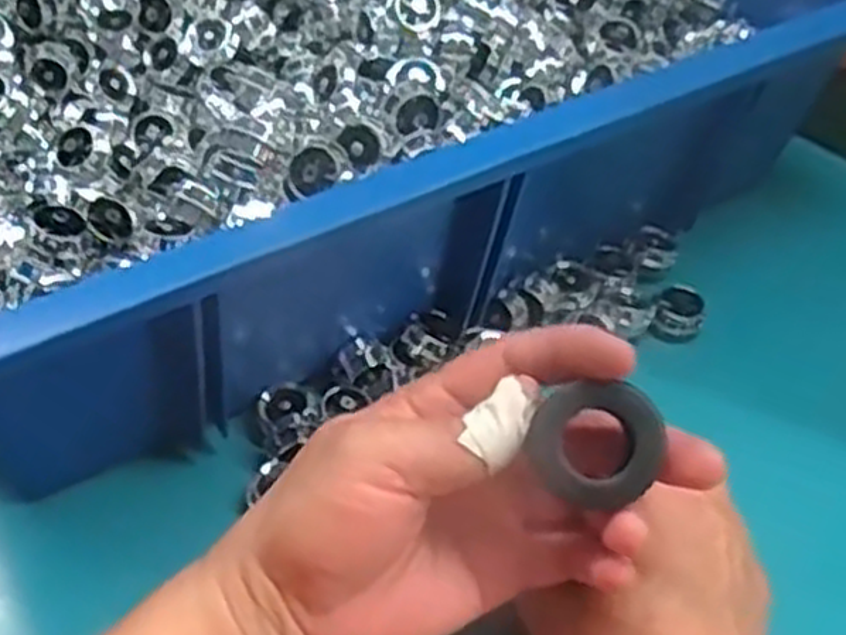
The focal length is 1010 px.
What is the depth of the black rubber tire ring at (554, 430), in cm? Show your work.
Edge pixels: (521, 448), (668, 448)
True span: about 4.2 cm
Span in the image = 668 - 521 = 147 px
Depth = focal length * true span / span in the image = 1010 * 4.2 / 147 = 28.9 cm
